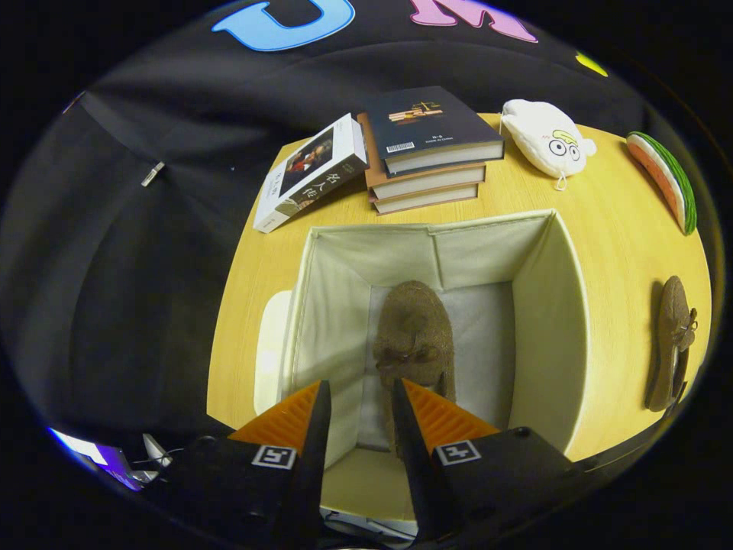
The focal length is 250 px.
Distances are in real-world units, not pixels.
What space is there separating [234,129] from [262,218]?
455 millimetres

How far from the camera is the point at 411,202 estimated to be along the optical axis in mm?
375

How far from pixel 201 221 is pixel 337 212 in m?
0.673

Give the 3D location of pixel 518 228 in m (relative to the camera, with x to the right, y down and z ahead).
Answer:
(0.117, -0.042, 0.164)

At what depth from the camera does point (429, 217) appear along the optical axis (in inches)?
14.97

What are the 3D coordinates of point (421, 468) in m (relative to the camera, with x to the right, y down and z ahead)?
(0.019, 0.074, 0.058)

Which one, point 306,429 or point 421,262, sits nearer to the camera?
point 306,429

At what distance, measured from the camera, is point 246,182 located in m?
0.803

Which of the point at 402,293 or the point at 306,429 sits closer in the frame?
the point at 306,429

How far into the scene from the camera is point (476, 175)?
0.308 metres

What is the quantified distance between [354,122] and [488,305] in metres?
0.405

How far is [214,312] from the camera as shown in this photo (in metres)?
0.787

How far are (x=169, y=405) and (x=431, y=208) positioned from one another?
0.991 m

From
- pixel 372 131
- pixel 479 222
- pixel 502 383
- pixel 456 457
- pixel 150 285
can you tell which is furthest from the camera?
pixel 150 285

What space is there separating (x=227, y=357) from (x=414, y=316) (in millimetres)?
396

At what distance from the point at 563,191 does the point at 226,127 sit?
0.884 m

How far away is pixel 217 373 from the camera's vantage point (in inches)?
16.80

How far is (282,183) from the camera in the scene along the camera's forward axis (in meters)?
0.453

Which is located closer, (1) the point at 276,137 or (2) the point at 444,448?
(2) the point at 444,448

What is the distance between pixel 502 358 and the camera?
9.84 inches

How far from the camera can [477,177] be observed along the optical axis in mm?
312

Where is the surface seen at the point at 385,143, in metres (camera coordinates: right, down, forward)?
(0.027, -0.209, 0.304)

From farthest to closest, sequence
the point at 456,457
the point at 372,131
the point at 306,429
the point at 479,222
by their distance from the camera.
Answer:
the point at 372,131
the point at 479,222
the point at 306,429
the point at 456,457
